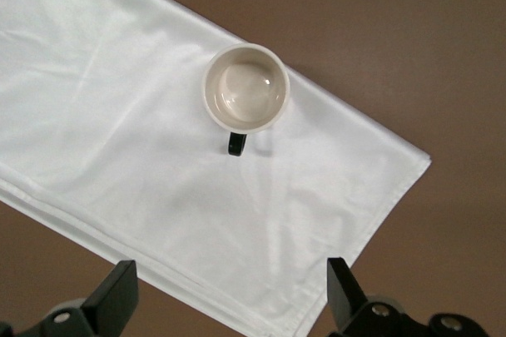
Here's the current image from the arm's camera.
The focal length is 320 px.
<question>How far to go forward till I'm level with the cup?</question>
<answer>roughly 272 mm</answer>
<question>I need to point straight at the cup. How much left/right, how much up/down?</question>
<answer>3 mm to the right; 115 mm up</answer>
